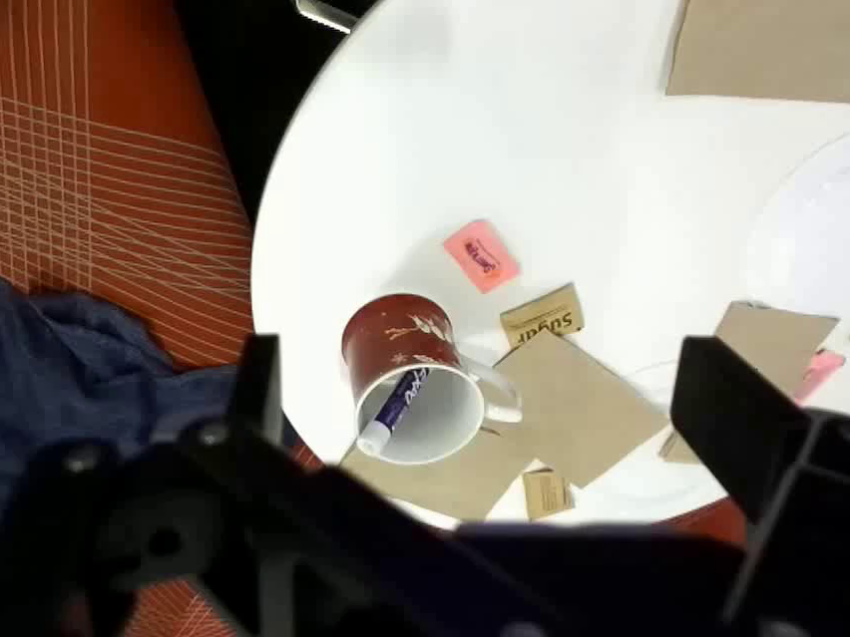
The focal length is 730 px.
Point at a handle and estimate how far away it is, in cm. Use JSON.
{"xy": [507, 414], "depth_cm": 53.8}
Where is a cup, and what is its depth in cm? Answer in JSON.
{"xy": [396, 339], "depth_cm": 52.5}
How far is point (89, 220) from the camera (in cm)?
81.2
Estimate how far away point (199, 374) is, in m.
0.915
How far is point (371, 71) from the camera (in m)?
0.478
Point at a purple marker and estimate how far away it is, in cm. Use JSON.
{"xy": [374, 436], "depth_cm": 50.7}
